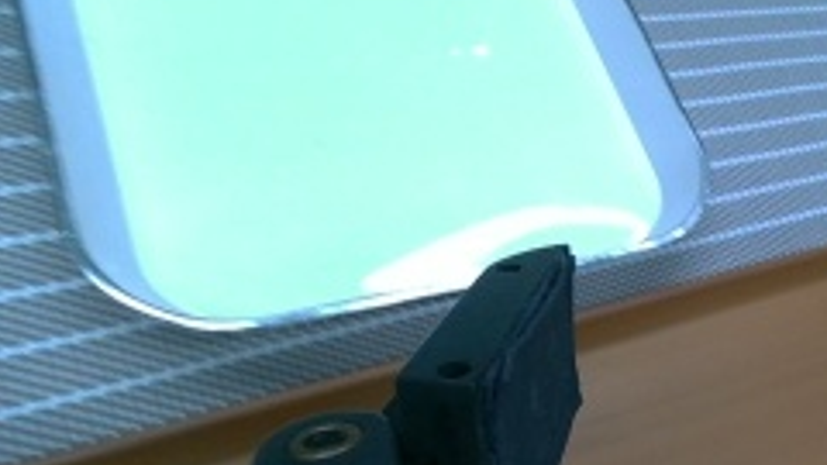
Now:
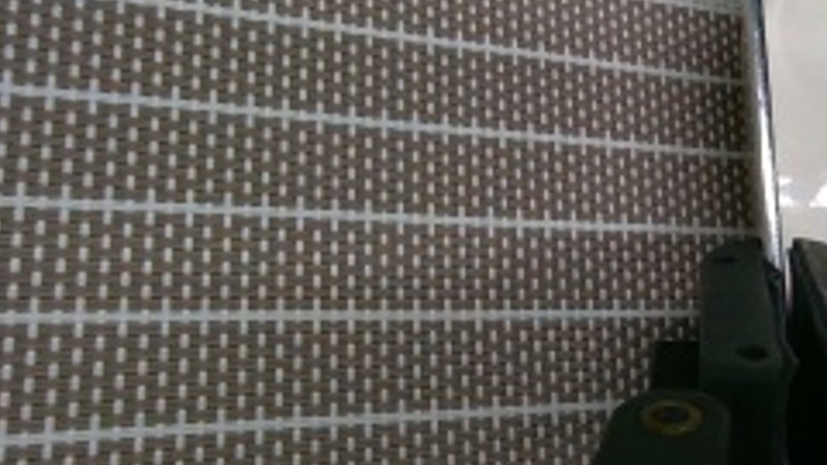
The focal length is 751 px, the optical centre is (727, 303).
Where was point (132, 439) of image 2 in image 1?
out of view
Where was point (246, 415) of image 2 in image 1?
out of view
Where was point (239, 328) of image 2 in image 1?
out of view
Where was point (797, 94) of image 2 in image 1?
out of view
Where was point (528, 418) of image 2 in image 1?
out of view
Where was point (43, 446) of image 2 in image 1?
out of view
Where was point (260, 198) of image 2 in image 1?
out of view
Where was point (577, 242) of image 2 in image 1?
out of view
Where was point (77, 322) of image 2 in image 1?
out of view
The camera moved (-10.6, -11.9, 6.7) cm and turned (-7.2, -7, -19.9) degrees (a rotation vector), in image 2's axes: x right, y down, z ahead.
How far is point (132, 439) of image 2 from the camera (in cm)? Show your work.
Match in image 1: out of view, so can't triangulate
Depth by eye: about 7.9 cm
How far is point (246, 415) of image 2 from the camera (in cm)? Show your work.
Match in image 1: out of view, so can't triangulate
Depth by eye: about 8.3 cm
